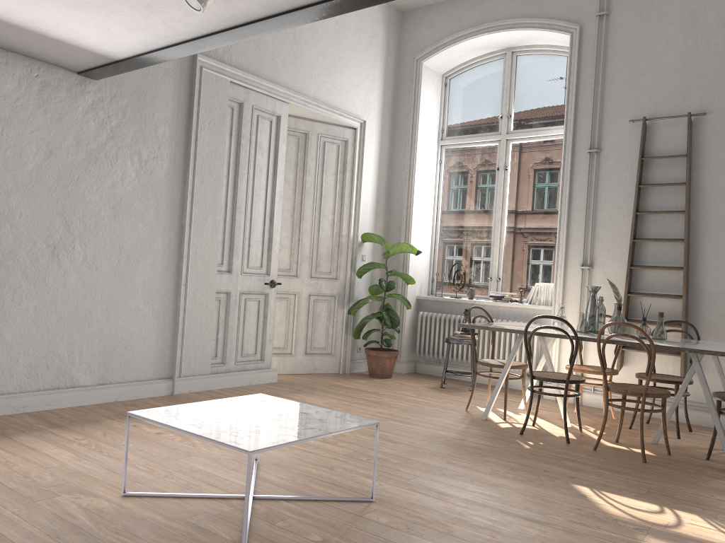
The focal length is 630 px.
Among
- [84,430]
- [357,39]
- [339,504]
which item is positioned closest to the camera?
[339,504]

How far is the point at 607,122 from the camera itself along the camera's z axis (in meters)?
6.17

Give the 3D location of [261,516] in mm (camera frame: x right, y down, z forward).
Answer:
(-450, 1069, 2798)

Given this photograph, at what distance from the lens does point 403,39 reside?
7722mm

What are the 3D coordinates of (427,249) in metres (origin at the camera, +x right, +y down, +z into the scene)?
(0.82, -0.34, 7.83)

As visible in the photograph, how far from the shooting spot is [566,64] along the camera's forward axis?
697cm

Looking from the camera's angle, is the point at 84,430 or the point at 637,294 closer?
the point at 84,430

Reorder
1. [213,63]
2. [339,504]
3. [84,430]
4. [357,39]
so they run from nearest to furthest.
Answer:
[339,504], [84,430], [213,63], [357,39]

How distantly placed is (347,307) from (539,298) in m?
2.14

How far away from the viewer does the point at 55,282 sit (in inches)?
179

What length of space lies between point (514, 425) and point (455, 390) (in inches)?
60.5

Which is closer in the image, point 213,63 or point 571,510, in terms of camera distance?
point 571,510

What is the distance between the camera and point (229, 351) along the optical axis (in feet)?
19.3

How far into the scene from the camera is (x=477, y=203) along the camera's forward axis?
7.56 meters

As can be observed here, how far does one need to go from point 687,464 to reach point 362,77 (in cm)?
515

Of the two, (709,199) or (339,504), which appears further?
(709,199)

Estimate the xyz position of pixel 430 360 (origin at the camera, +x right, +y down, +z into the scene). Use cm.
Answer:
(83, 101, 759)

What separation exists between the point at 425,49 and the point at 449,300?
300cm

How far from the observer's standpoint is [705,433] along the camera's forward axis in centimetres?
524

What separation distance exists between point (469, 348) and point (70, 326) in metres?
4.18

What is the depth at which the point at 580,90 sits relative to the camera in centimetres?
634

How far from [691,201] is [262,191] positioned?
157 inches

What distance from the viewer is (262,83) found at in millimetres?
5994
